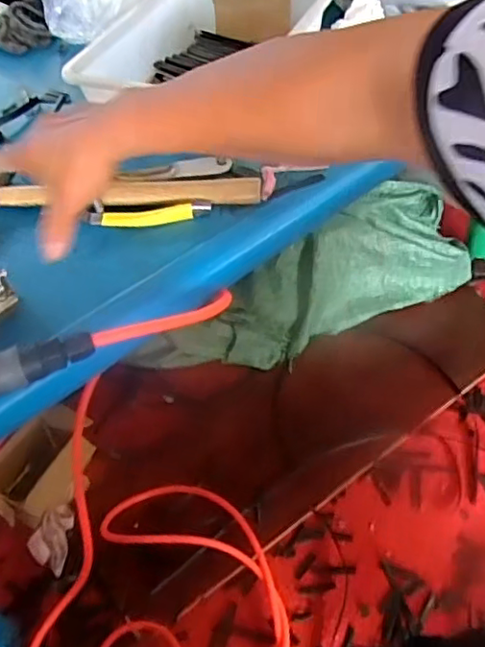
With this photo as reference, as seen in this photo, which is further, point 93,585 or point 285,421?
point 285,421

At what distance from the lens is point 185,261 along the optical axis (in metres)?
0.495

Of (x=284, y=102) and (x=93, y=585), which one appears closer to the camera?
(x=284, y=102)

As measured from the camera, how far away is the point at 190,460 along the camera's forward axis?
2.932ft

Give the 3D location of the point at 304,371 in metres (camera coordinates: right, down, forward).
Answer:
(0.094, 0.070, 0.937)

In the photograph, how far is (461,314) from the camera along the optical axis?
1022 mm

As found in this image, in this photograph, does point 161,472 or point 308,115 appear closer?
point 308,115

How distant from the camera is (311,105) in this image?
0.318 m

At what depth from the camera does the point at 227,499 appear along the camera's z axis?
2.793ft

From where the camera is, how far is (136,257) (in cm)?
50.1

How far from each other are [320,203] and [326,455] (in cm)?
46.8

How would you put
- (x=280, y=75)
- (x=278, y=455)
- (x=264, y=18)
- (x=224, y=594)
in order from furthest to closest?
(x=278, y=455), (x=224, y=594), (x=264, y=18), (x=280, y=75)

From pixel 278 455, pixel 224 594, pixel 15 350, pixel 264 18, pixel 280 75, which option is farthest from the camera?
pixel 278 455

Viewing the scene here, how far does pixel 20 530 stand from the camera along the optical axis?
2.873 feet

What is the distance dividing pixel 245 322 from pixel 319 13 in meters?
0.467

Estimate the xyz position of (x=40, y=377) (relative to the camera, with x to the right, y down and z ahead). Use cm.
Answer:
(-13.2, 3.5, 39.7)

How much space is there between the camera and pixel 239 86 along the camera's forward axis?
338 millimetres

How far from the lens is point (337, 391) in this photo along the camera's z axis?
3.064 ft

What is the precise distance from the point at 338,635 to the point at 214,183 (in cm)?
56.8

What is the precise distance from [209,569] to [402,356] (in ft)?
1.403

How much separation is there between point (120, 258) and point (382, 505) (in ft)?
1.794

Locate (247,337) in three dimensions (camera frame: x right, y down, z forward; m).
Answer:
(0.007, 0.020, 0.970)

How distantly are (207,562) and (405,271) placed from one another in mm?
541
